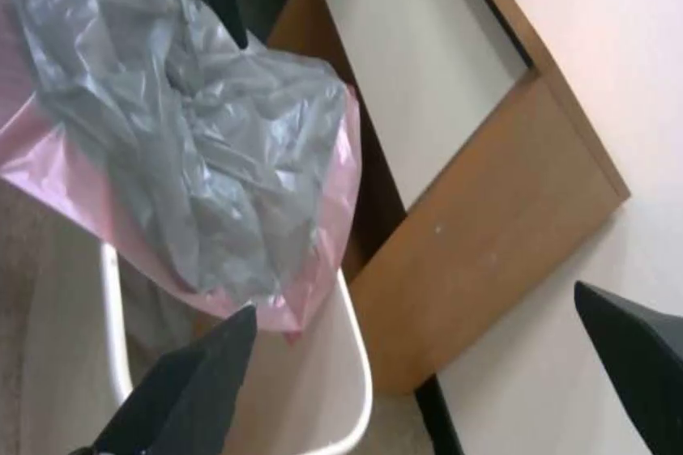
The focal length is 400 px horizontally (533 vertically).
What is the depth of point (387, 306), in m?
0.481
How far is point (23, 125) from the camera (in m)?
0.161
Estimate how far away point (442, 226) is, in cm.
40.7
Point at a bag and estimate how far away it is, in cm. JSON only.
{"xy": [183, 151], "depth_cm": 21.6}
